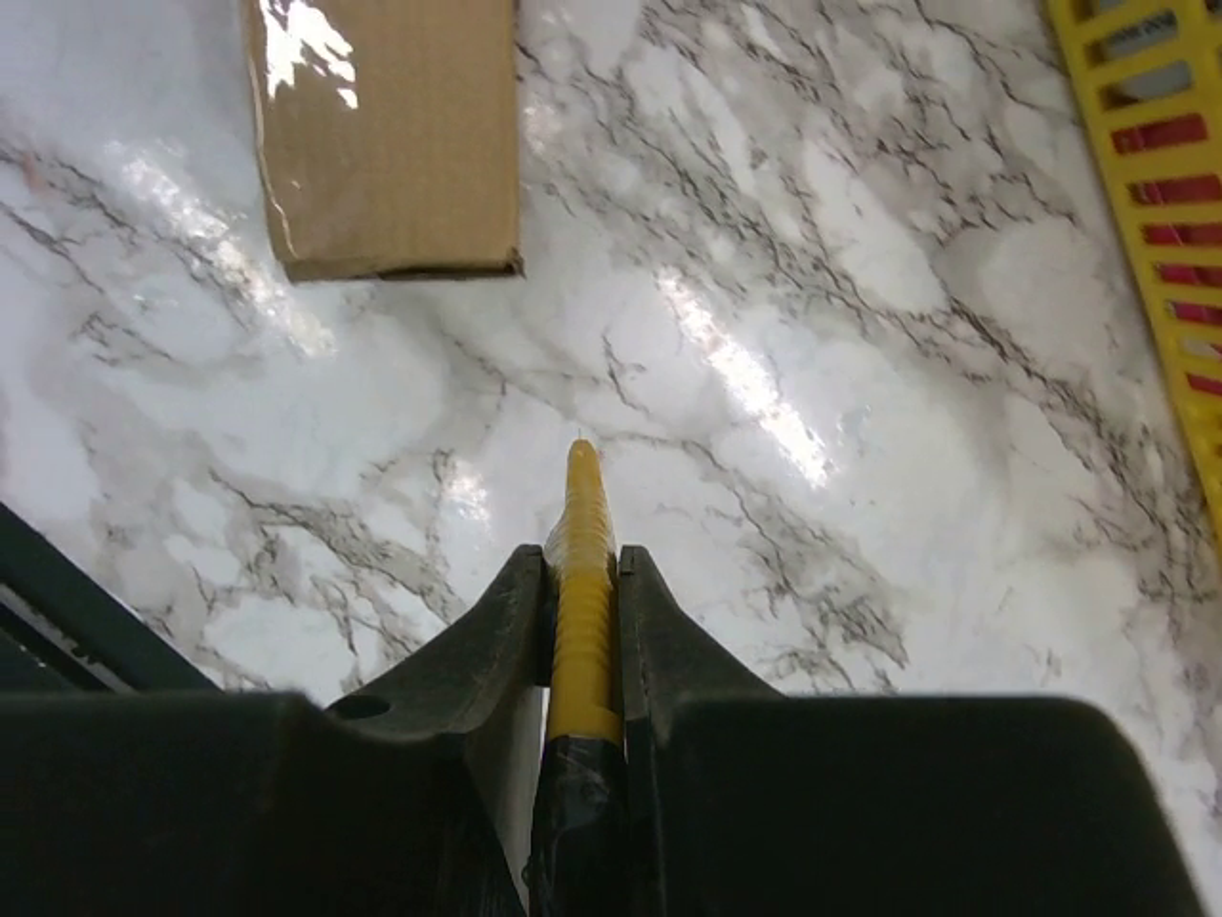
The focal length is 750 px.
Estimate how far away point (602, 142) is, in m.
0.245
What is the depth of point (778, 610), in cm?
29.8
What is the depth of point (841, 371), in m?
0.274
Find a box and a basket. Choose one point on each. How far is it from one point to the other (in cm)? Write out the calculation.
Box: at (384, 96), depth ≈ 14.9 cm
Basket: at (1142, 58), depth ≈ 21.1 cm
Difference in the image plane ≈ 20.1 cm
Depth difference = 21.1 - 14.9 = 6.2 cm
Total distance = √(difference in the image plane² + depth difference²) = √(20.1² + 6.2²) = 21.0 cm
